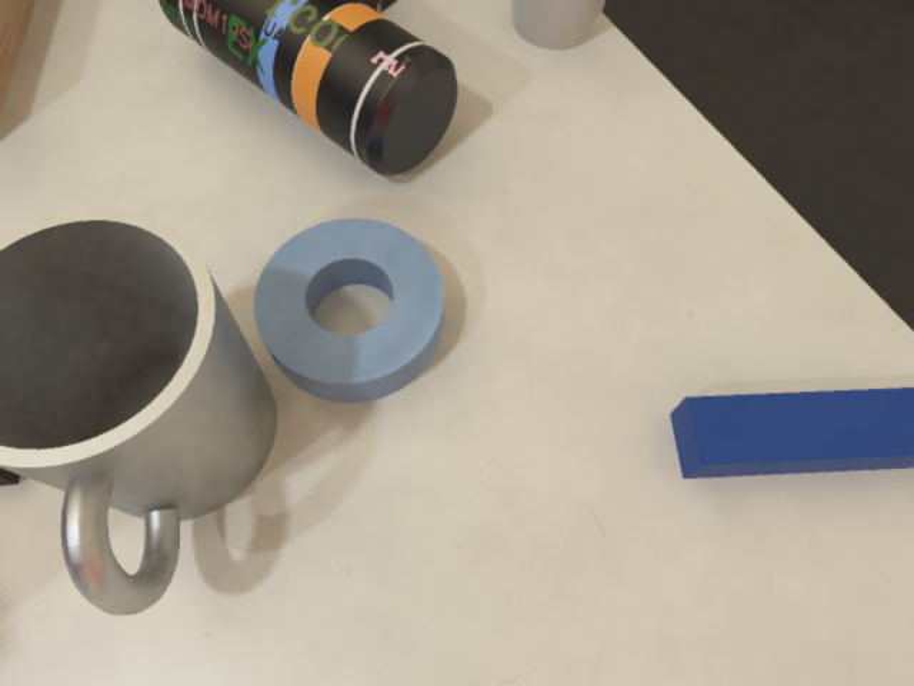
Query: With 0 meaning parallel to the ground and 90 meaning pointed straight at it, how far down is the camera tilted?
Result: 64°.
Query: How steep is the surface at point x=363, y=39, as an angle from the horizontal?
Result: 4°.
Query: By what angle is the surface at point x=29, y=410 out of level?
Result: 88°.
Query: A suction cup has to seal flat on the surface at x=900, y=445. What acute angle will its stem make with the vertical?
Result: 0°.
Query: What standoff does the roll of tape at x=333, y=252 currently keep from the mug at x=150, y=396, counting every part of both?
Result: 0.5 centimetres.
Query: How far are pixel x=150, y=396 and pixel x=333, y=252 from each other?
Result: 8.4 centimetres.
